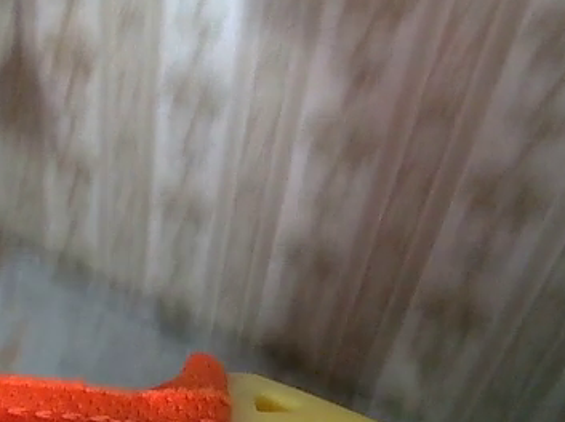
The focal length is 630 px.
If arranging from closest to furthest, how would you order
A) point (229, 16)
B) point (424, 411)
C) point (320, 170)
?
point (229, 16) → point (320, 170) → point (424, 411)

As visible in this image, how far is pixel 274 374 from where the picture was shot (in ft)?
2.343

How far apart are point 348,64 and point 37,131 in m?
0.366

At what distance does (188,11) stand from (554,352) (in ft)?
1.443

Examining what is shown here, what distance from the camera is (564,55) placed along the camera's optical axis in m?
0.449

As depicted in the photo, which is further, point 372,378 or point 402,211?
point 372,378

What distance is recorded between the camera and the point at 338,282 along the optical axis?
630mm

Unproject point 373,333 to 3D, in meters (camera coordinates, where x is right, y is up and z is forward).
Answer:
(0.090, -0.122, 0.648)

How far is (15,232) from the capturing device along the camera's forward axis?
77.5 cm

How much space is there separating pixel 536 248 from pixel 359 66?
0.209 metres

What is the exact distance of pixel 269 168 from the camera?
587 mm

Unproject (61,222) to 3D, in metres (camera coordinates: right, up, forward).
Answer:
(-0.266, -0.015, 0.732)

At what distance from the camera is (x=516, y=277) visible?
0.558 meters

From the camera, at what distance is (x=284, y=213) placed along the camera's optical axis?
0.608 metres

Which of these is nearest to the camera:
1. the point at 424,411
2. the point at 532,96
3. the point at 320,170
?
the point at 532,96

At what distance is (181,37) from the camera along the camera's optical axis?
0.545 metres

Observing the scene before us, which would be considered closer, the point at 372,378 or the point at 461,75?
the point at 461,75

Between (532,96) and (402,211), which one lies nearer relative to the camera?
(532,96)

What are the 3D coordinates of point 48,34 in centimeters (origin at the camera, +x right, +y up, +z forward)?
(-23.3, 17.6, 59.3)

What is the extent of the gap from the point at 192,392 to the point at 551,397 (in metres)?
0.606

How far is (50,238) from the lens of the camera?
755 mm

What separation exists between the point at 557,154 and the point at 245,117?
0.838ft

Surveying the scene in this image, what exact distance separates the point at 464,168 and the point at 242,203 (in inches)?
8.39
